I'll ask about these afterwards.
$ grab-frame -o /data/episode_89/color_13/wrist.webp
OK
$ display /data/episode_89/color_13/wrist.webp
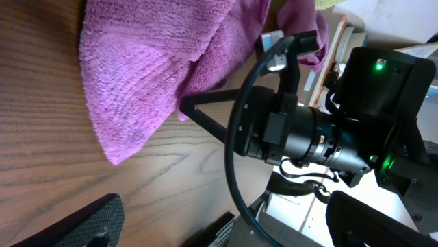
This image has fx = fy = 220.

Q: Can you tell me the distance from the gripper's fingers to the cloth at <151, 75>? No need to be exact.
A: roughly 0.14 meters
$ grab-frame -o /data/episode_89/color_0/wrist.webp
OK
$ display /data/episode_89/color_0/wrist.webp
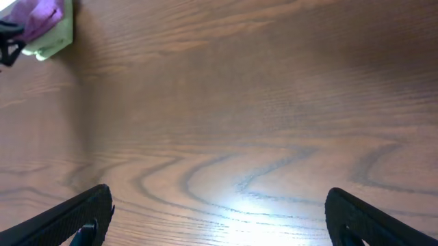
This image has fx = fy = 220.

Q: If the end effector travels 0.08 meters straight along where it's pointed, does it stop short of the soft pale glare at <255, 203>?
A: yes
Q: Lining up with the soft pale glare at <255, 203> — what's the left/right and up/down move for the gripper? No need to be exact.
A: 0.05 meters right and 0.15 meters down
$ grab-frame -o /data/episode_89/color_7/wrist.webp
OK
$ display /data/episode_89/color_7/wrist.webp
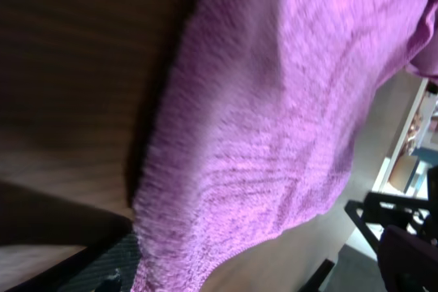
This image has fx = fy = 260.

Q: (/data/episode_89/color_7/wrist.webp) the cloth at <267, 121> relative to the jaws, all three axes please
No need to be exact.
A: 0.01 meters right, 0.02 meters up and 0.06 meters forward
